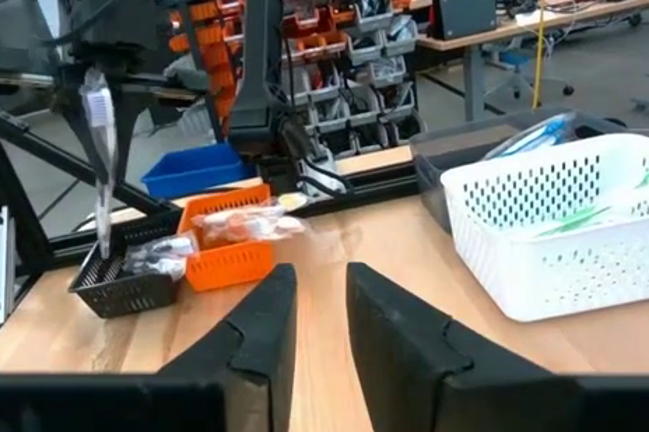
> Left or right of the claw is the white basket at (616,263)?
Right.
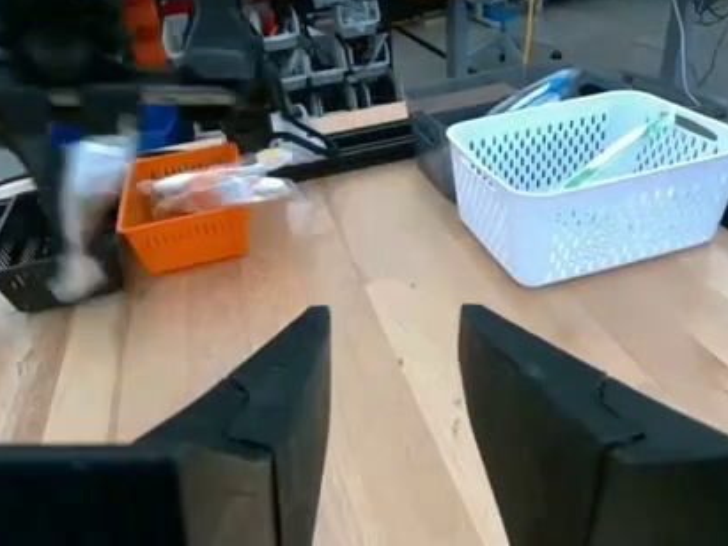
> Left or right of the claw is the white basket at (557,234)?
Right.
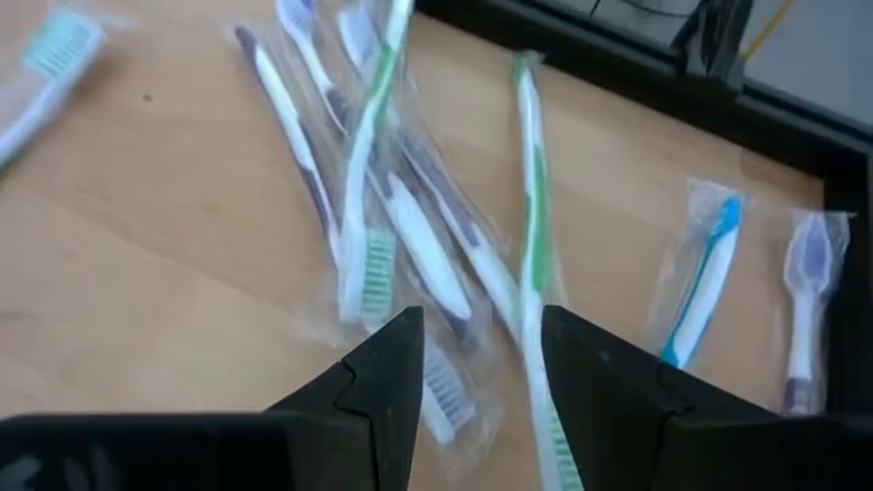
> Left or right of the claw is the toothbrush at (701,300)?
Right.
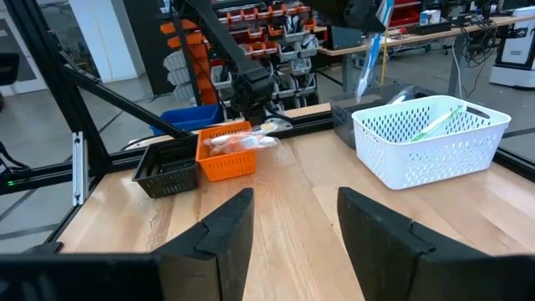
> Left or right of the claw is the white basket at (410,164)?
Right.
